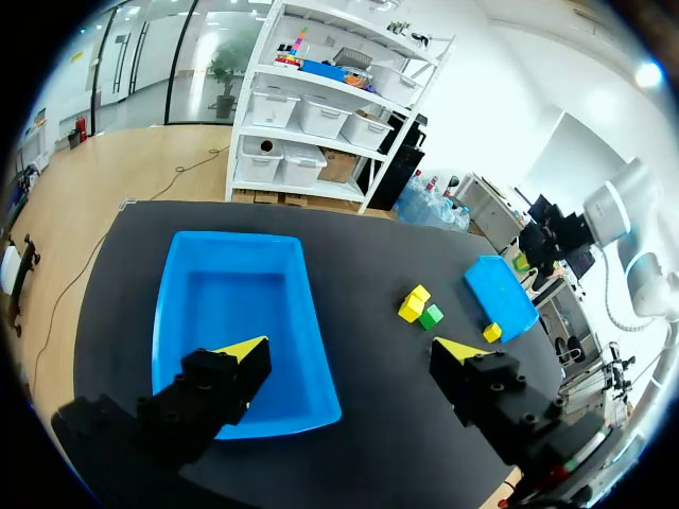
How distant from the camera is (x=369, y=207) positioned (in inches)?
80.20

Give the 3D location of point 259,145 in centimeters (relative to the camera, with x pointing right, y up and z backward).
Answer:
(-57.1, 71.9, -120.0)

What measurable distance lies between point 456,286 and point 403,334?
236mm

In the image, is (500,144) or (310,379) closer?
(310,379)

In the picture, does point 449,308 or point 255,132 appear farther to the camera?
point 255,132

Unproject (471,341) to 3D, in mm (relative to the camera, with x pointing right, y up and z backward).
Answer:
(252, -171, -391)

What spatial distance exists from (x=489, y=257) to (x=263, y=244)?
0.541 meters

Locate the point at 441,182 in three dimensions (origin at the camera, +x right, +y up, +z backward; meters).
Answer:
(1.125, 0.934, -2.455)

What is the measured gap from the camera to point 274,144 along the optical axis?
1.239 meters

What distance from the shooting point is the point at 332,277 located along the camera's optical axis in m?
0.366

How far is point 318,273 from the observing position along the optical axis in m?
0.361

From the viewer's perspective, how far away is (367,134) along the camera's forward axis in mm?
1378

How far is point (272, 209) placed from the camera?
1.366 feet

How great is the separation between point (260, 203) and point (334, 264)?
4.379 ft

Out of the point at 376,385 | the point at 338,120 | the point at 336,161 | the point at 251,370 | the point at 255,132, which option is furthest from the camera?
the point at 336,161

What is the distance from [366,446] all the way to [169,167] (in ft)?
7.182

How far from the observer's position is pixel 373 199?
6.490 feet

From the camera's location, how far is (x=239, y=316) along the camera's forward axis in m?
0.255

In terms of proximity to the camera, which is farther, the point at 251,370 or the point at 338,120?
the point at 338,120

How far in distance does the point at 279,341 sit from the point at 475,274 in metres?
0.481

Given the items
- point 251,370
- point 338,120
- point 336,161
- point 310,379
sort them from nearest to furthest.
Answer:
point 251,370 → point 310,379 → point 338,120 → point 336,161

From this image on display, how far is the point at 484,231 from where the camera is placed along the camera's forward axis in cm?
272.8

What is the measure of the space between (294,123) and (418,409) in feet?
5.378
